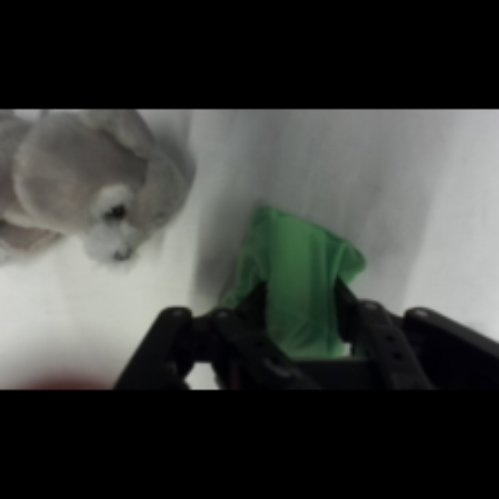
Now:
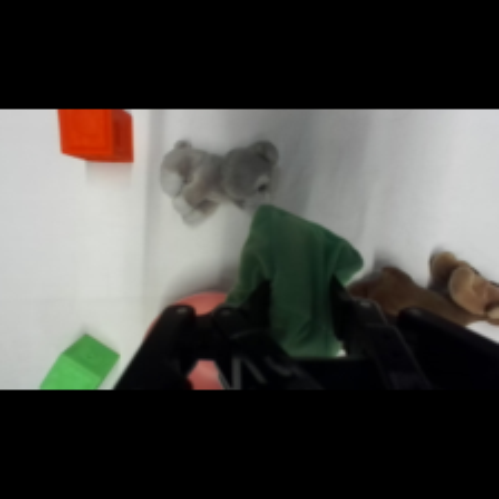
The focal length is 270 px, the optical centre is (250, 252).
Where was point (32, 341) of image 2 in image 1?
out of view
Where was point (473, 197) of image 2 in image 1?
out of view
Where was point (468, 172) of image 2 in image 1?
out of view
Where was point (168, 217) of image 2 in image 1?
out of view
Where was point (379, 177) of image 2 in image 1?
[387, 199]
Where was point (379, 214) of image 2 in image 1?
[380, 269]
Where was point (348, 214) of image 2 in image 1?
hidden
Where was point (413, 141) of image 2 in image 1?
[457, 135]
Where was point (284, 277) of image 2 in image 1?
moved
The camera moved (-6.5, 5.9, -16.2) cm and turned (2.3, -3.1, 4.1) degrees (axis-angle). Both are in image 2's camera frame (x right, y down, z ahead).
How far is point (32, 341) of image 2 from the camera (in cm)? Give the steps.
In image 1: out of view, so can't triangulate
Depth by eye: about 37.3 cm
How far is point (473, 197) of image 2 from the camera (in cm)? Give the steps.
In image 1: out of view, so can't triangulate
Depth by eye: about 33.2 cm
